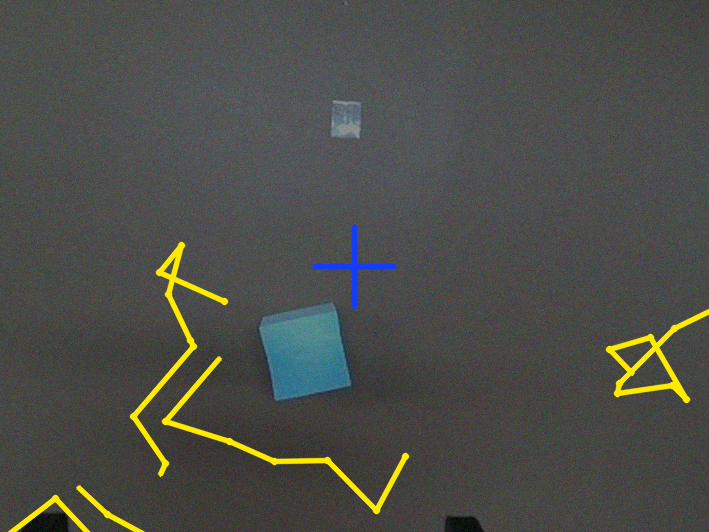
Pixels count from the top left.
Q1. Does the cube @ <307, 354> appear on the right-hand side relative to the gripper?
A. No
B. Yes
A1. B.

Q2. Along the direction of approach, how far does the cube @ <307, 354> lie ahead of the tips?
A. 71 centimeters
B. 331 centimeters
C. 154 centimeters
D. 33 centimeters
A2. D.

